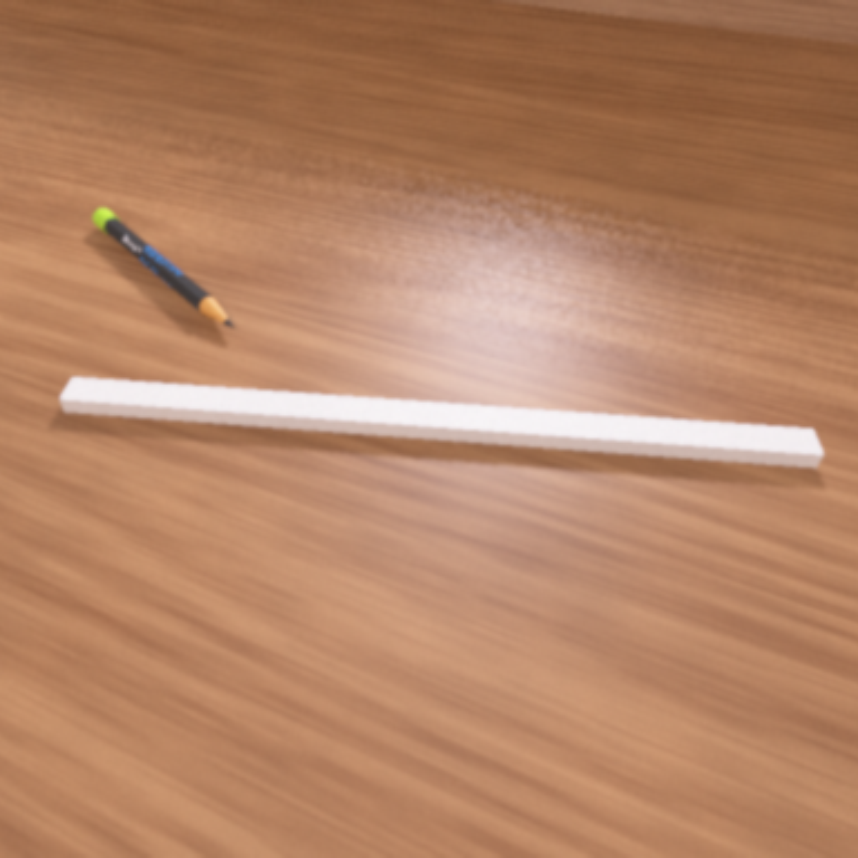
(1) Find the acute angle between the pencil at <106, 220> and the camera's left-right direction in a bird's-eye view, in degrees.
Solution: 47
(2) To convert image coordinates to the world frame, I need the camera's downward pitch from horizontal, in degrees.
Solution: 43
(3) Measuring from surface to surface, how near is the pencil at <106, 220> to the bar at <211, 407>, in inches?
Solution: 1.7
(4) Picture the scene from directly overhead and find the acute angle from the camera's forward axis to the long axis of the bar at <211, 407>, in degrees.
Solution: 89
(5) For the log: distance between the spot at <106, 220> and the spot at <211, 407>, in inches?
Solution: 6.6
